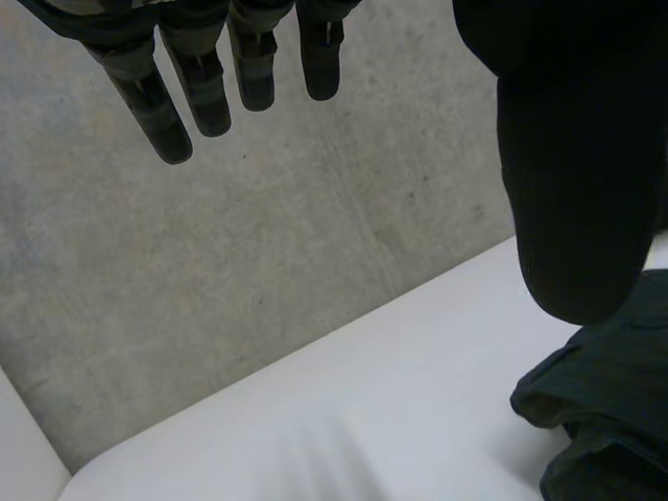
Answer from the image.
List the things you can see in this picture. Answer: A dark robotic hand, a crumpled dark teal cloth, a white surface and a grey concrete-like floor.
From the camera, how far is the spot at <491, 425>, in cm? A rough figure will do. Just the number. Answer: 34
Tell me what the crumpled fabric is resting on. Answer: The white surface
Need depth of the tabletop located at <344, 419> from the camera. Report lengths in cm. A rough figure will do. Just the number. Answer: 43
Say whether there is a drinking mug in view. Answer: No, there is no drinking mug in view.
